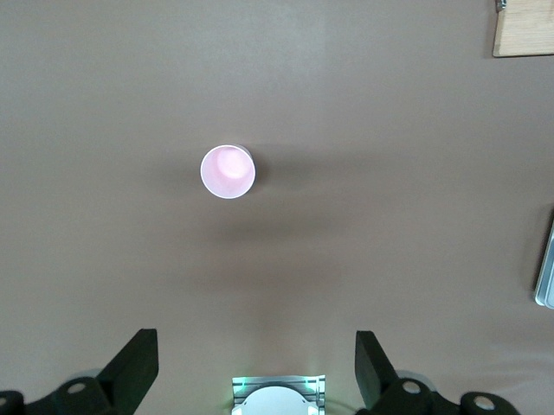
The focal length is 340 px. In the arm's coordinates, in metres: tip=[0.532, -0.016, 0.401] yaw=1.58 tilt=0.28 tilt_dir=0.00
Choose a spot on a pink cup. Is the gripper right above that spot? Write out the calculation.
Pink cup: at (228, 170)
Spot straight below the gripper: (273, 159)
Gap right in the image ≈ -0.071 m
Gap up in the image ≈ -0.013 m
Image right, in the arm's axes = (cos(yaw), sin(yaw)) = (cos(1.58), sin(1.58)) = (-0.009, 1.000)
Image up, in the arm's axes = (-sin(yaw), cos(yaw)) = (-1.000, -0.009)
Move = gap right × image right + gap up × image up = -0.071 × (-0.009, 1.000) + (-0.013) × (-1.000, -0.009) = (0.014, -0.071) m
New position = tip + move = (0.532, -0.016) + (0.014, -0.071) = (0.546, -0.087) m
Distance to move = √(0.014² + (-0.071)²) = 0.072 m
Lined up (within 0.02 m)? 0.072 ≥ 0.02, so no
